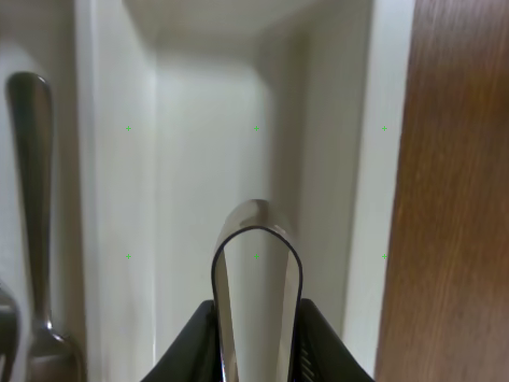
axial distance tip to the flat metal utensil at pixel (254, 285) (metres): 0.071
